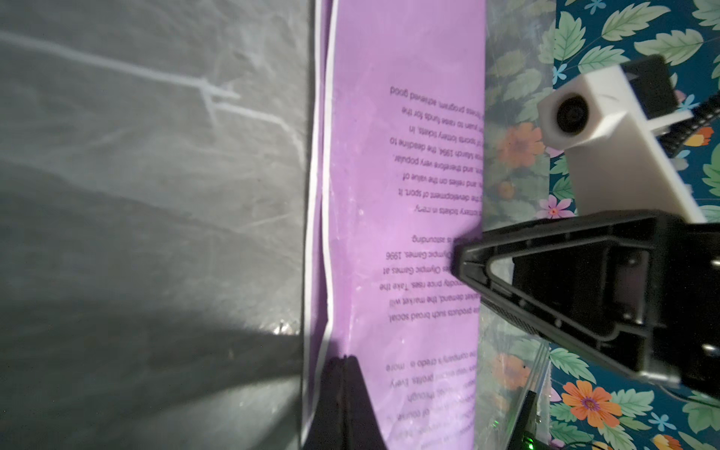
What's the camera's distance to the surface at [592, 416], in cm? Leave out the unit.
51.9
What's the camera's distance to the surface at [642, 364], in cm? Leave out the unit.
9.7
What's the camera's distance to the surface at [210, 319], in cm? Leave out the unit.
6.7
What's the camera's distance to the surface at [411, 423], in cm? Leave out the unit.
11.1
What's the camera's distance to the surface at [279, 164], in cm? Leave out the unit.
7.9
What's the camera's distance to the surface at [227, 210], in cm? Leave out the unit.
6.9
